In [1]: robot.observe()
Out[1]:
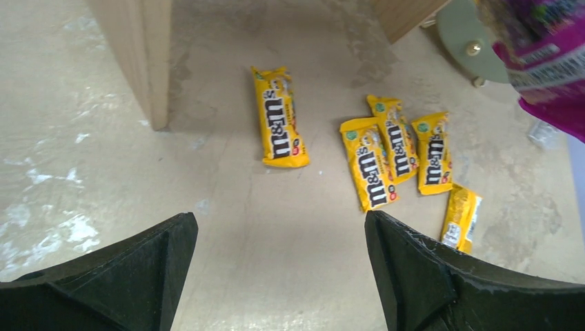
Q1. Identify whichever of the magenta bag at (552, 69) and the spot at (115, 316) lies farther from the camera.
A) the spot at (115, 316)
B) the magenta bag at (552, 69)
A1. B) the magenta bag at (552, 69)

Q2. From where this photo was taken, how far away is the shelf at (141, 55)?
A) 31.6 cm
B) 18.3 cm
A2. B) 18.3 cm

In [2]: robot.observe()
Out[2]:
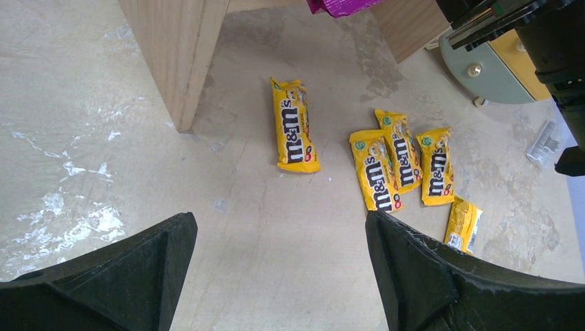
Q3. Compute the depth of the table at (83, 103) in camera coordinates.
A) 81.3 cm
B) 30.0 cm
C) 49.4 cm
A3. B) 30.0 cm

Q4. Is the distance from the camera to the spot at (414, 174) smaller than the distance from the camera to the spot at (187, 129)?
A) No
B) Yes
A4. A) No

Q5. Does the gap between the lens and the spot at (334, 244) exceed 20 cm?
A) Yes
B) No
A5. A) Yes

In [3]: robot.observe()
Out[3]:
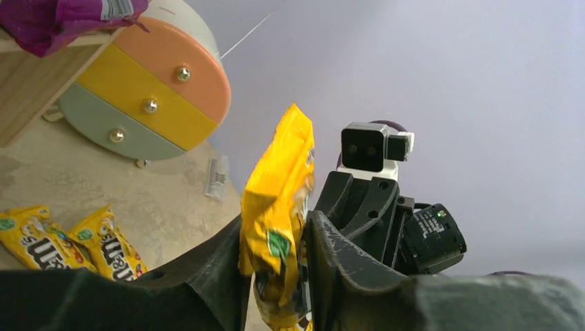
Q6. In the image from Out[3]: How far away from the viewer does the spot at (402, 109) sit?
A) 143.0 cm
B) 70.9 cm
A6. B) 70.9 cm

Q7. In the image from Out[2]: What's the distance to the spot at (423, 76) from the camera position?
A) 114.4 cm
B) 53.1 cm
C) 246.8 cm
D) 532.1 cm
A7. B) 53.1 cm

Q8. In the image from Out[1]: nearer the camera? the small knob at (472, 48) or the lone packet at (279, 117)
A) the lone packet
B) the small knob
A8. A) the lone packet

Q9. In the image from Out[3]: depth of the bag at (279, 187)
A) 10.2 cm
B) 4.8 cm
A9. A) 10.2 cm

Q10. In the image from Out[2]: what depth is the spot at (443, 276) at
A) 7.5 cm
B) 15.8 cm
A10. A) 7.5 cm

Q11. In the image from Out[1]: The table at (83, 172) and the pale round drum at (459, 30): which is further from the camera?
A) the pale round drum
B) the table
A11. A) the pale round drum

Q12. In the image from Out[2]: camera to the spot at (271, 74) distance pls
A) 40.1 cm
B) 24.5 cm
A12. A) 40.1 cm

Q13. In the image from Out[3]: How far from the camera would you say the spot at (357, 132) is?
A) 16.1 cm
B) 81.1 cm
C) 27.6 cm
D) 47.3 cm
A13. C) 27.6 cm

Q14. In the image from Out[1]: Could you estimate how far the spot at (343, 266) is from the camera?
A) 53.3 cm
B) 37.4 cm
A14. B) 37.4 cm

